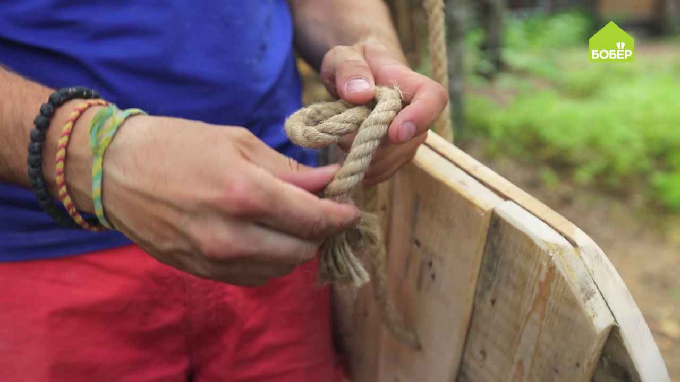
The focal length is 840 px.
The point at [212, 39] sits 21.8 in from the camera.
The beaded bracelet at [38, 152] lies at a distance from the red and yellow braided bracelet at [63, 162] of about 0.6 in.
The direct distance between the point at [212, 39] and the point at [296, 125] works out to 4.9 in.
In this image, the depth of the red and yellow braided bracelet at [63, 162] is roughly 17.0 in.
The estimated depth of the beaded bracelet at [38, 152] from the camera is 17.2 in.
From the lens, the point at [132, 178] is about 16.5 in away.
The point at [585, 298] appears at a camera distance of 17.1 in.
